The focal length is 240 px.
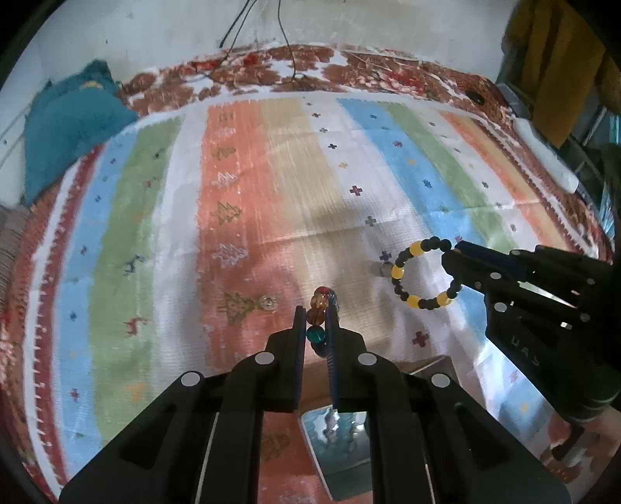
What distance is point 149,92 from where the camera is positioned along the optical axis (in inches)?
18.26

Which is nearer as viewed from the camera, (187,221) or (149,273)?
(149,273)

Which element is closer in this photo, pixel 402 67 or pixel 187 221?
pixel 187 221

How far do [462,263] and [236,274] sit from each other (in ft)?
0.739

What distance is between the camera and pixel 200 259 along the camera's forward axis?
10.40 inches

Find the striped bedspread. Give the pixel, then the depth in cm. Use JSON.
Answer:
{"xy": [389, 162], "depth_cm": 38.9}

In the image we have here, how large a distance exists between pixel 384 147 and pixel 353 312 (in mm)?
324

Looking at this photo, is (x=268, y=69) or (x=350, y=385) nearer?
(x=350, y=385)

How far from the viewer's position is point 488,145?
1.737ft

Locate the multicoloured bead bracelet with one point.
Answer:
(316,314)

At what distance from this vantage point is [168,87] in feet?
1.566

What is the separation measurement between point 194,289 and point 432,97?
34.78 inches

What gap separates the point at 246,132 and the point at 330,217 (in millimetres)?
249

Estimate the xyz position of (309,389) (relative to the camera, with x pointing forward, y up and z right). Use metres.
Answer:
(0.210, -0.133, -0.006)

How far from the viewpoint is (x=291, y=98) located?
48.0 cm

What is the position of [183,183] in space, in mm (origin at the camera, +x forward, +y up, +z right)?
(322, 114, -207)

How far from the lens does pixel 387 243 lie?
30.4cm

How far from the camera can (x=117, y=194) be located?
0.305 m

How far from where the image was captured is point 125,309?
0.723 ft
